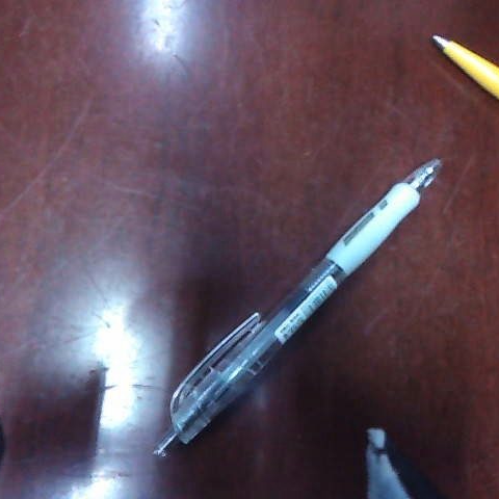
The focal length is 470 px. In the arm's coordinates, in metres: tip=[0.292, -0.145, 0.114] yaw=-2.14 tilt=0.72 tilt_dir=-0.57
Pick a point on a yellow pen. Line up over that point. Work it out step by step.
Yellow pen: pixel (496, 80)
Spot straight below the gripper: (200, 406)
Error right in the image ≈ 0.111 m
Error up in the image ≈ 0.125 m
Image right, in the arm's axes = (cos(yaw), sin(yaw)) = (cos(-2.14), sin(-2.14)) = (-0.539, -0.842)
Image up, in the arm's axes = (-sin(yaw), cos(yaw)) = (0.842, -0.539)
Move = error right × image right + error up × image up = 0.111 × (-0.539, -0.842) + 0.125 × (0.842, -0.539) = (0.045, -0.161) m
New position = tip + move = (0.292, -0.145) + (0.045, -0.161) = (0.337, -0.306) m
Length of the move = √(0.045² + (-0.161)²) = 0.167 m
Lined up before the move (within 0.02 m)? 0.167 ≥ 0.02, so no
